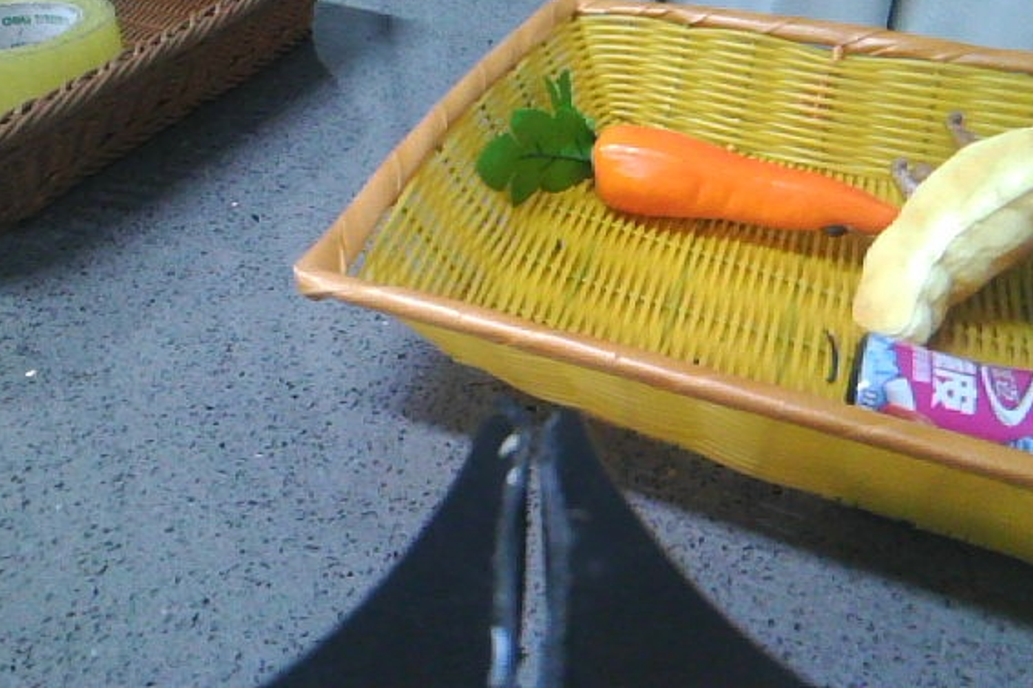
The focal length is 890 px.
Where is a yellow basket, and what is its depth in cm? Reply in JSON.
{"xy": [707, 336], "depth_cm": 35.6}
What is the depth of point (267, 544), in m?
0.281
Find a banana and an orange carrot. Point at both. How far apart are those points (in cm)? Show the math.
Banana: at (1015, 187), depth: about 33.4 cm
Orange carrot: at (654, 172), depth: about 40.2 cm
Offset across the image: about 12.4 cm
Depth offset = 40.2 - 33.4 = 6.8 cm
Total distance = sqrt(offset across the image^2 + depth offset^2) = sqrt(12.4^2 + 6.8^2) = 14.1 cm
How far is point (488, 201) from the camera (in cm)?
39.1
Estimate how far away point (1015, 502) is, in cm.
23.4
